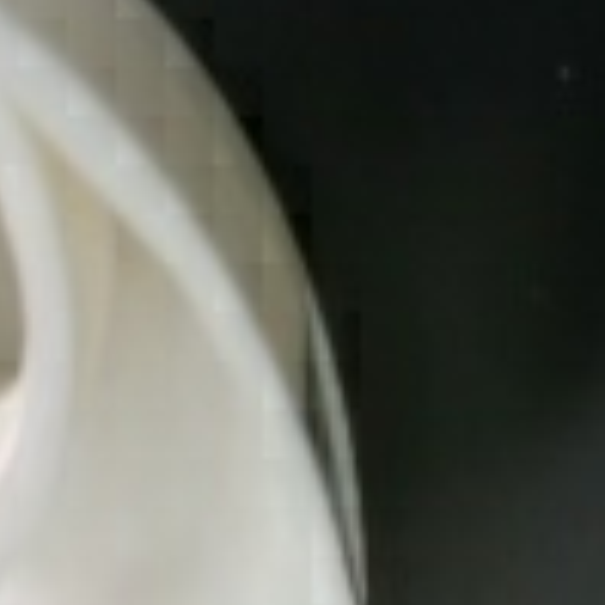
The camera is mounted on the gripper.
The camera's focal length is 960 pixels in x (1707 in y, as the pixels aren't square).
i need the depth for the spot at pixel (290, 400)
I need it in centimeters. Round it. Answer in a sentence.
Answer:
From where the picture was taken, the spot at pixel (290, 400) is about 8 centimeters away.
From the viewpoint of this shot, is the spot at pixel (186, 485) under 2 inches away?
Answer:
no
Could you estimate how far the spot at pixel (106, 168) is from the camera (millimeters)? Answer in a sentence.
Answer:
From the viewpoint of this photo, the spot at pixel (106, 168) is 77 millimeters away.
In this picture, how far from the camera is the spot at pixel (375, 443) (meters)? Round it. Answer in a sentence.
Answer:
The camera is separated from the spot at pixel (375, 443) by 0.11 meters.
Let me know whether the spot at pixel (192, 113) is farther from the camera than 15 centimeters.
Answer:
no
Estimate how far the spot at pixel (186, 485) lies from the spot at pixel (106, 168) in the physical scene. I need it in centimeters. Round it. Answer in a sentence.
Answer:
Going straight from the spot at pixel (106, 168) to the spot at pixel (186, 485) covers 3 centimeters.
